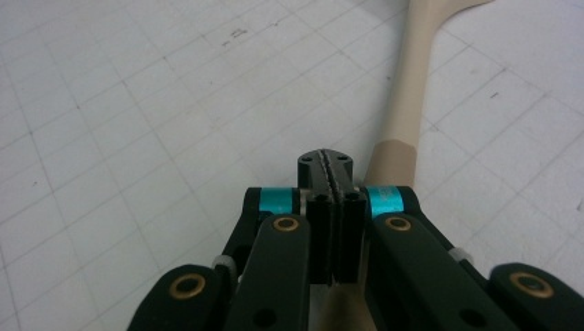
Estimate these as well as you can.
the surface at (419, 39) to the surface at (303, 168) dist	4.0 inches
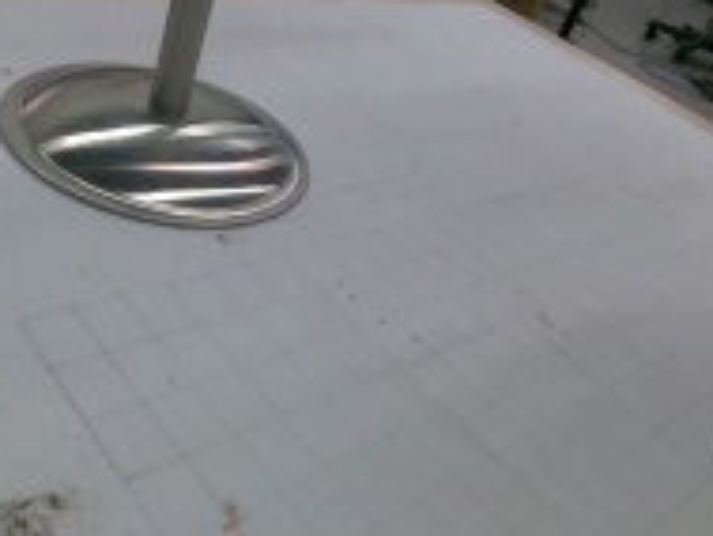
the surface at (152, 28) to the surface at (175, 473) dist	13.5 inches
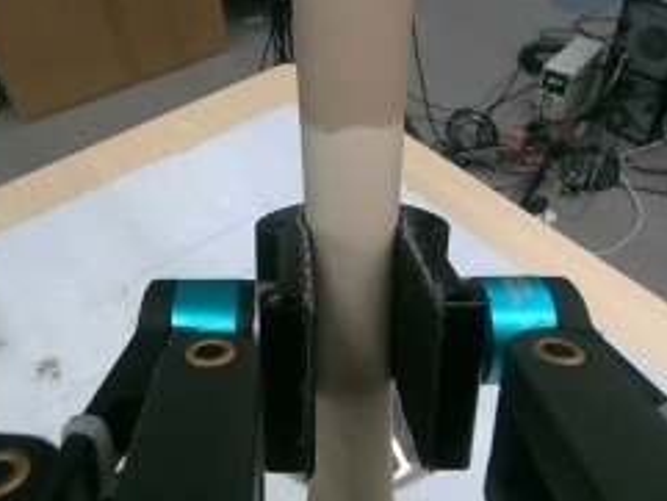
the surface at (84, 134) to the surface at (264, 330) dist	74.8 inches
